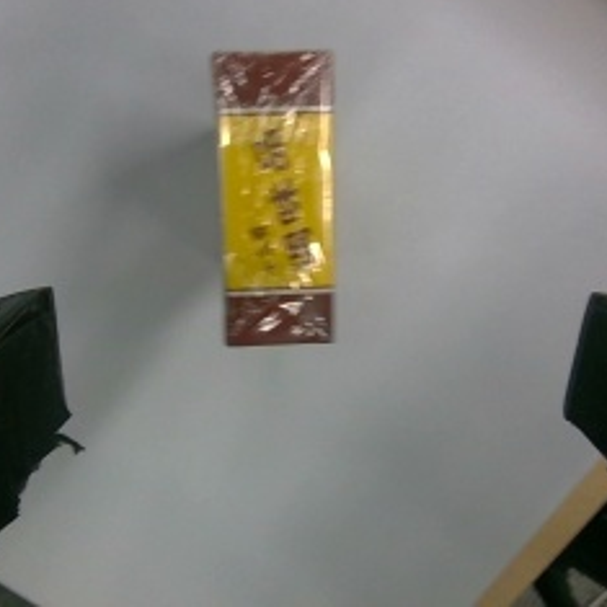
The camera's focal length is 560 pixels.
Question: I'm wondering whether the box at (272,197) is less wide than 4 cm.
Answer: Yes.

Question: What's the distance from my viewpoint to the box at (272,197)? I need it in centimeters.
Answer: 11.2 cm.

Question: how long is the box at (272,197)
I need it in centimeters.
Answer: 5.8 cm.

